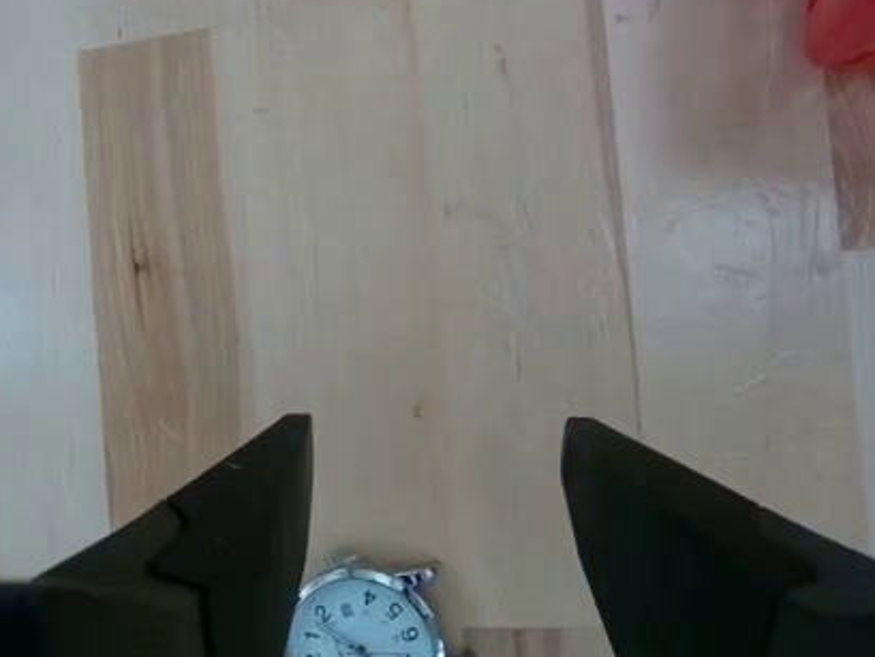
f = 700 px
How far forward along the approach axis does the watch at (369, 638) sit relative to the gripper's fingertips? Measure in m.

Looks like 0.028 m.

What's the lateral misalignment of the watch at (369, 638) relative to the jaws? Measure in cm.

For the watch at (369, 638): 1.2 cm to the left.

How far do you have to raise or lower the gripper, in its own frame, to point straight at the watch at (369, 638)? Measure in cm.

For the arm to point straight at the watch at (369, 638), its up/down shift in the gripper's frame is 6.6 cm down.

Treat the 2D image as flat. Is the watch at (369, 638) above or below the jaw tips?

The watch at (369, 638) appears below the jaw tips in the 2D image.

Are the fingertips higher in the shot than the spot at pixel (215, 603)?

Yes.

